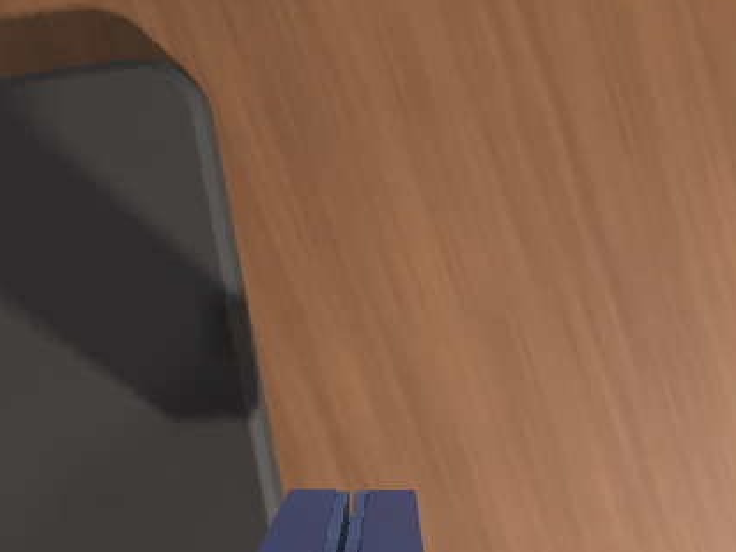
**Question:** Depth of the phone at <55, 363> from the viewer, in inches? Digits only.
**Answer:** 4.9

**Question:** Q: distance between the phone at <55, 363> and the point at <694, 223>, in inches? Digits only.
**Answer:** 4.6

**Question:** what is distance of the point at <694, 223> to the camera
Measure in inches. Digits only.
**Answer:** 4.6

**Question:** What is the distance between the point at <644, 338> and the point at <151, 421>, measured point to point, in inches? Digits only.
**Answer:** 3.6

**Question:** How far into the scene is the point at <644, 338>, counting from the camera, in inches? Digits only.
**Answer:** 4.8

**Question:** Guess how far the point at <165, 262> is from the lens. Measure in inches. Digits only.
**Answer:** 4.7

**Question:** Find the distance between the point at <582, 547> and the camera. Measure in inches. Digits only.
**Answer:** 5.2

